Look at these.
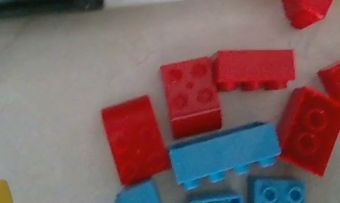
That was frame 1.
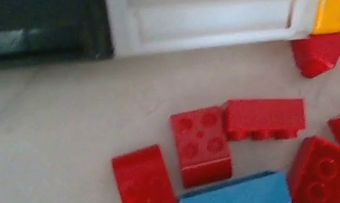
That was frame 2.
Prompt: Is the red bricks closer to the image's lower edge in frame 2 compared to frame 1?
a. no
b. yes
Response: b

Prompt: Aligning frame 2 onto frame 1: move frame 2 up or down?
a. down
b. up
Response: b

